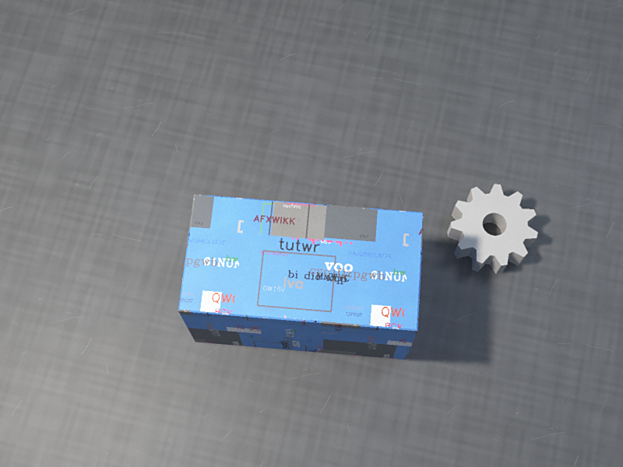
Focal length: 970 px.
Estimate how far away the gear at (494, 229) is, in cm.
58.7
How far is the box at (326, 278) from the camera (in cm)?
52.6
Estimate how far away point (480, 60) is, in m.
0.66
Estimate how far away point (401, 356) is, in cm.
58.4
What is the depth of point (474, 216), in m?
0.60
